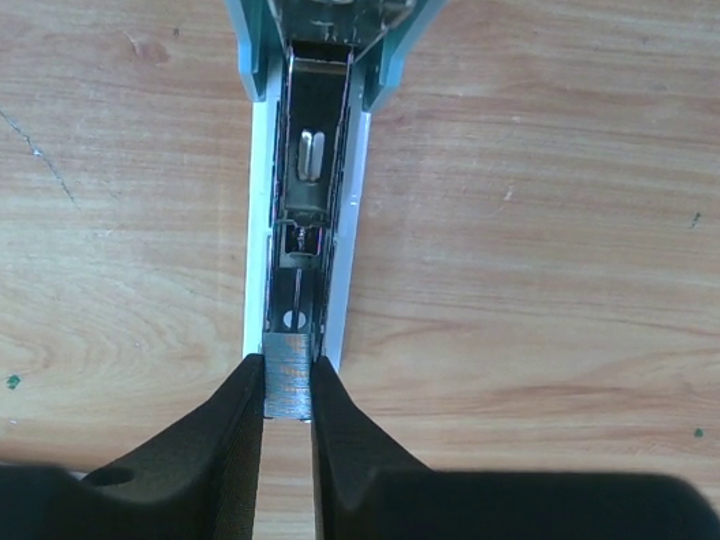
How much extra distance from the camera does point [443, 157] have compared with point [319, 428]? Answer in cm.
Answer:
7.1 cm
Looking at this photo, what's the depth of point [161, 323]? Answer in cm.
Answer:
17.9 cm
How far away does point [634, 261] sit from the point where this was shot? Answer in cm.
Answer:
18.2 cm
